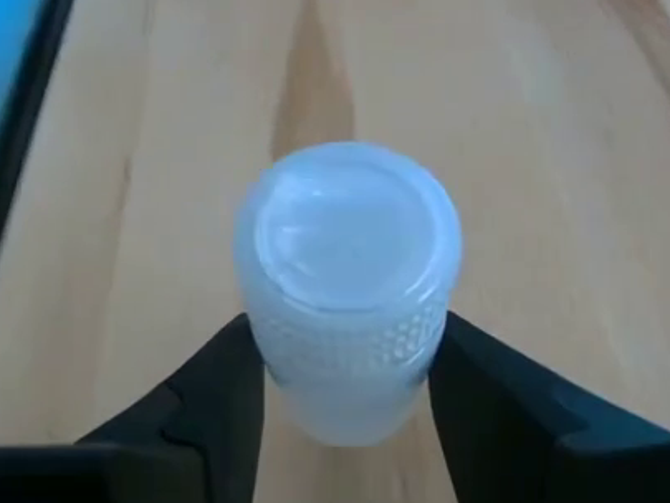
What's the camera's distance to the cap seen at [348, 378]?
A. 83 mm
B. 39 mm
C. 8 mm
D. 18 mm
A
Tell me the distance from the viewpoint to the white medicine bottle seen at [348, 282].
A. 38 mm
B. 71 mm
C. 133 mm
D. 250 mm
B
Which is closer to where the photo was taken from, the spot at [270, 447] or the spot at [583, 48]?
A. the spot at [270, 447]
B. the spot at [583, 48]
A
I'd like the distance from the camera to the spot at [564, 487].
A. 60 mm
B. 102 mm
A
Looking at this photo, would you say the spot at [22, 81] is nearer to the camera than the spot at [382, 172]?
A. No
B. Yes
A
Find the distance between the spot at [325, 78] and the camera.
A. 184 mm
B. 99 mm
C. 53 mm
A
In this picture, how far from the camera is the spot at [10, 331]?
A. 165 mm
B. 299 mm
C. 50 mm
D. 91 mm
A
